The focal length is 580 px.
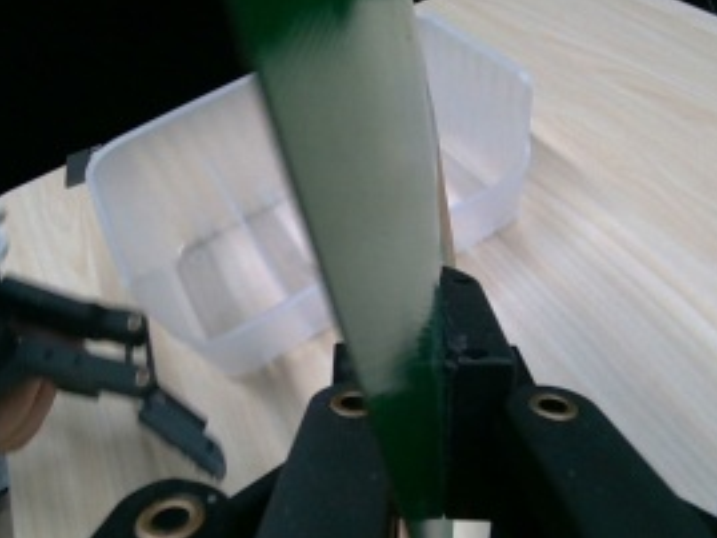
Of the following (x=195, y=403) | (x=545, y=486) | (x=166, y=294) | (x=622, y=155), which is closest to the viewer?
(x=545, y=486)

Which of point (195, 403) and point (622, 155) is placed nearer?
point (195, 403)

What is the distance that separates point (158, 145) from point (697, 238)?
0.329 meters

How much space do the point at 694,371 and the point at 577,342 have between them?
57 mm

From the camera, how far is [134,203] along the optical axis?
0.365m

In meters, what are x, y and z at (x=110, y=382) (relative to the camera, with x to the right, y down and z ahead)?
(-0.093, 0.042, 0.218)

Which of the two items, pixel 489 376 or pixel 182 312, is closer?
pixel 489 376

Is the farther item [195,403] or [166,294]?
[166,294]

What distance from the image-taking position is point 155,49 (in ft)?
3.001

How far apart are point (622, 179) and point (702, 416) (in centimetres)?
16.6

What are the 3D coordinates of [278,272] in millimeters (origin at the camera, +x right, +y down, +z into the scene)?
(-53, 3, 384)

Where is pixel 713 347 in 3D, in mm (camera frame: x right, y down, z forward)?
(181, 40, 293)

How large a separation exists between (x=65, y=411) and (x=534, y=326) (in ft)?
0.915

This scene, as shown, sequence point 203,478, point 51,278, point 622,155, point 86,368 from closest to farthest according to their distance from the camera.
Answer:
point 86,368, point 203,478, point 622,155, point 51,278

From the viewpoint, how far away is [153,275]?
346 mm

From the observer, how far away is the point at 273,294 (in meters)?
0.374

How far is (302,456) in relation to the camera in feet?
0.207

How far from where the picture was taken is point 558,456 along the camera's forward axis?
0.061m

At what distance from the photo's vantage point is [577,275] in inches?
13.27

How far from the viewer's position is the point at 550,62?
1.549 feet

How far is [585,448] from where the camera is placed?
6.2 centimetres

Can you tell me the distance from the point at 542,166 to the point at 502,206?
0.239ft

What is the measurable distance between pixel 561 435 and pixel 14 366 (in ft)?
0.680
